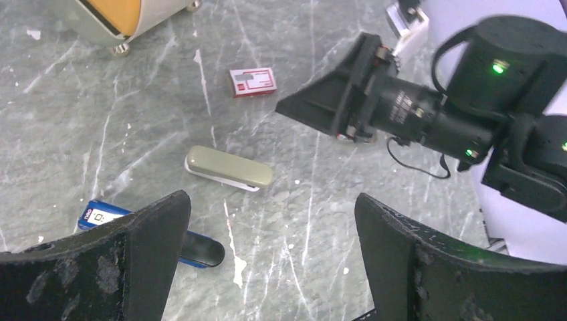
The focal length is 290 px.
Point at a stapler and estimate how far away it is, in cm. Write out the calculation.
Position in the image: (211, 164)
Edge pixels: (186, 156), (271, 181)
Apparent size = sqrt((271 - 186)^2 + (181 - 156)^2) = 89 px
True size: about 10.4 cm
Depth = focal length * true size / apparent size = 290 * 10.4 / 89 = 33.9 cm
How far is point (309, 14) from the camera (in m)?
0.529
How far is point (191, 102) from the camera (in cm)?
38.6
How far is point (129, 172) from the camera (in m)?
0.333
